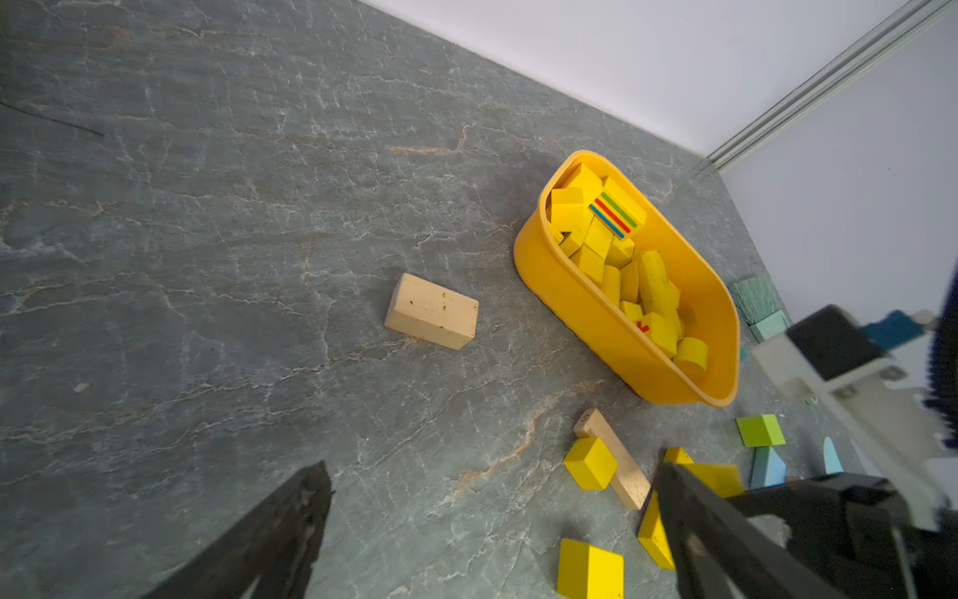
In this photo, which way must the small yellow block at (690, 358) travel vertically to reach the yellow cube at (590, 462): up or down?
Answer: Down.
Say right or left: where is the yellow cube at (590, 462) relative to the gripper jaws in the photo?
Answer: Right.
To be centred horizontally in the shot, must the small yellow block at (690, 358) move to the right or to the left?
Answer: Left.
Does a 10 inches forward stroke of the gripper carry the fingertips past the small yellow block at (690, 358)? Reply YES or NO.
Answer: YES.
